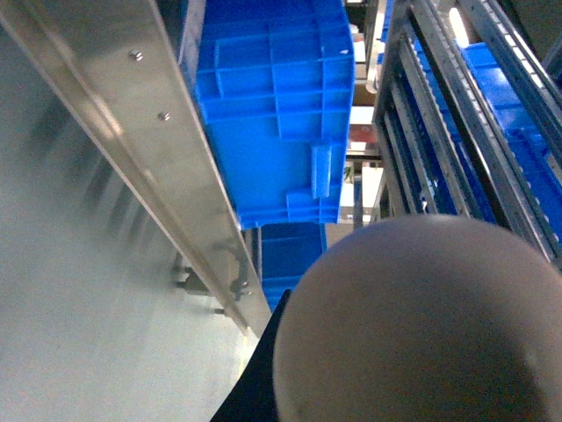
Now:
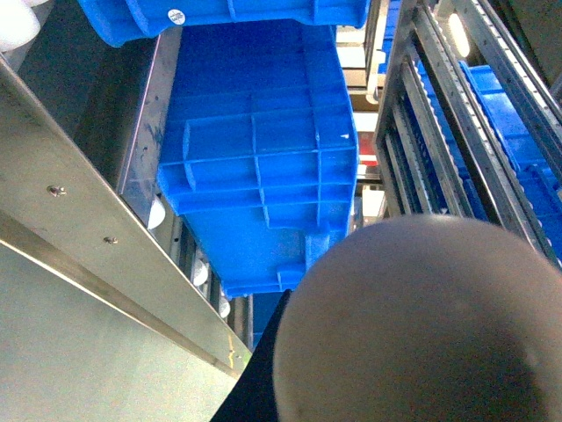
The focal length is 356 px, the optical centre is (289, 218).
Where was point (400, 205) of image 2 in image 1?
[398, 177]
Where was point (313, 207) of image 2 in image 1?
[318, 120]
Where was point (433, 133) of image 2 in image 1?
[428, 104]
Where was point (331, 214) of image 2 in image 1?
[333, 126]
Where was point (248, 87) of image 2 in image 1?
[266, 17]
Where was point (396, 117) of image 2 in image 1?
[394, 93]
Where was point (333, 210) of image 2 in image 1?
[334, 121]
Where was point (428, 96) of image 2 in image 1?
[424, 70]
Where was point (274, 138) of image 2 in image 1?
[288, 52]
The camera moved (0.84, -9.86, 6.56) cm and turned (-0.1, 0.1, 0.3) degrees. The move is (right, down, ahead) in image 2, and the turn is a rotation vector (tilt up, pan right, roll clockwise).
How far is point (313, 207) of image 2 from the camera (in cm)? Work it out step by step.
Match in image 1: (318, 120)
Lens distortion: small
With the camera's turn undone = (318, 120) rotated by (0.1, -0.1, -0.3) degrees = (317, 119)
Shift in y = 119 - 207 = -88 px
Pixels from centre = 119 - 218 = -99 px
Depth = (focal length × move down - pixels from centre × move ahead) / shift = (356 × (-9.86) - (-99) × 6.56) / (-88) = (-3510.16 - (-649.44)) / (-88) = -2860.72 / (-88) = 32.5 cm
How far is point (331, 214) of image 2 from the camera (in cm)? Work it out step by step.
Match in image 1: (333, 126)
Lens distortion: small
With the camera's turn undone = (333, 126) rotated by (0.1, -0.1, -0.3) degrees = (332, 125)
Shift in y = 125 - 214 = -89 px
Pixels from centre = 125 - 218 = -93 px
Depth = (focal length × move down - pixels from centre × move ahead) / shift = (356 × (-9.86) - (-93) × 6.56) / (-89) = (-3510.16 - (-610.08)) / (-89) = -2900.08 / (-89) = 32.6 cm
